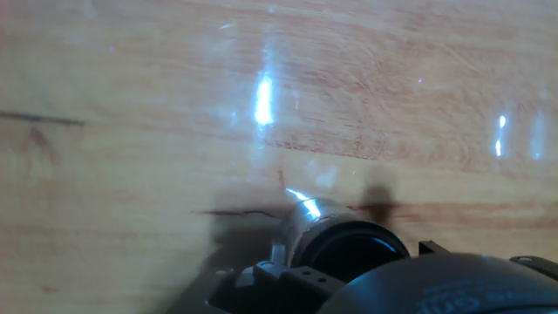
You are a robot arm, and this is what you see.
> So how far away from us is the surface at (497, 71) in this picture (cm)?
32.3
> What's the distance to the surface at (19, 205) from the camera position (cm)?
29.2
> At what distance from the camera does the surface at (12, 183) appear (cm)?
29.1
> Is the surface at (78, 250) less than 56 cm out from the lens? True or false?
True
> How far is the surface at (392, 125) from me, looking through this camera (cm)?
31.6
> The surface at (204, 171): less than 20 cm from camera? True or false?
False
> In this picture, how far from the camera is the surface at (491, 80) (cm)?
32.3
